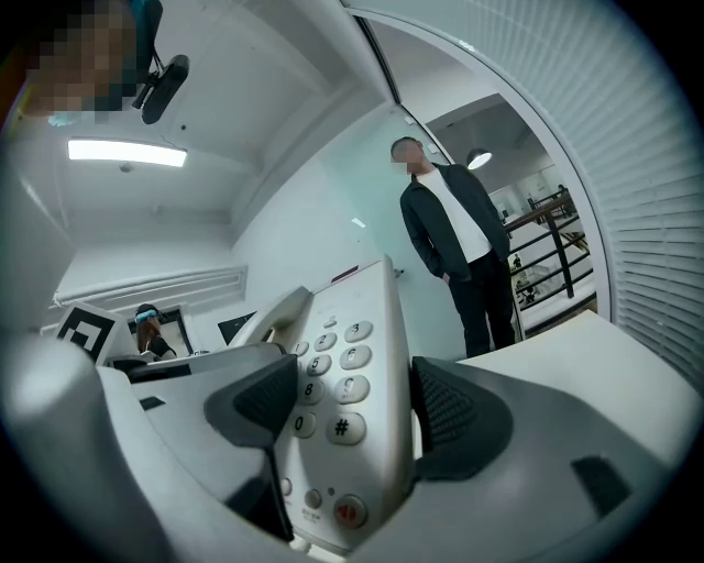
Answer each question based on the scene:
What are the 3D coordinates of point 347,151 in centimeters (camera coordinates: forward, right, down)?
(132.5, -6.3, -118.0)

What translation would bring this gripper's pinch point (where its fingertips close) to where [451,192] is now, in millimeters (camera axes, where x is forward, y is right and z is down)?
(620, 508, -489)

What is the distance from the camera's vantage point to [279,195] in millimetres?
1791

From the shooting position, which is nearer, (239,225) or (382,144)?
(382,144)

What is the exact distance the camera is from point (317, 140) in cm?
158.4

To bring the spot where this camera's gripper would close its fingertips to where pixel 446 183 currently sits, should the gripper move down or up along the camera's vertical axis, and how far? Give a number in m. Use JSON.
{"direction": "up", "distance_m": 0.550}

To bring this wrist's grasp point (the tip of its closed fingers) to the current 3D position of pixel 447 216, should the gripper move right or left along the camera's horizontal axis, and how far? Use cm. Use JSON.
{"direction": "right", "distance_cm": 47.4}

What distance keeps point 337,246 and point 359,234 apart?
0.813 ft

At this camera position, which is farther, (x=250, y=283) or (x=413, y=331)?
(x=250, y=283)

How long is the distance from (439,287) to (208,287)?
3007 millimetres

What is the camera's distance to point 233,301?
2.344m

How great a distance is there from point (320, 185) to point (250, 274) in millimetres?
1700

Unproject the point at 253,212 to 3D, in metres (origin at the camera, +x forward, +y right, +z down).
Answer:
(2.229, -1.539, -1.001)

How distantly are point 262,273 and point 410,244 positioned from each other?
193.6cm

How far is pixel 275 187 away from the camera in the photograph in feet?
6.446

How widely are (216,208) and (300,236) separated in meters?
2.130

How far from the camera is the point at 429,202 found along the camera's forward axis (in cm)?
76.7

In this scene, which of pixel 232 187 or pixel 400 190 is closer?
pixel 400 190

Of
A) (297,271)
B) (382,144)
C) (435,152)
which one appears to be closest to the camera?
(435,152)

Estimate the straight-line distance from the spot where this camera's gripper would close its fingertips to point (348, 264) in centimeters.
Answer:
140.8

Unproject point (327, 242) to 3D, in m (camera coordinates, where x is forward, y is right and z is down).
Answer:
(1.568, -0.256, -0.342)

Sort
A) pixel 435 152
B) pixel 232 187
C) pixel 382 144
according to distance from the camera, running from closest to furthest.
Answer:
pixel 435 152, pixel 382 144, pixel 232 187

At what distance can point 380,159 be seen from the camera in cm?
120.6

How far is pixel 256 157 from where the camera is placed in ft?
6.403

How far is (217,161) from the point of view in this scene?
1.455 metres

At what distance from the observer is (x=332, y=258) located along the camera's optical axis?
1.569 m

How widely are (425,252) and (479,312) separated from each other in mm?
464
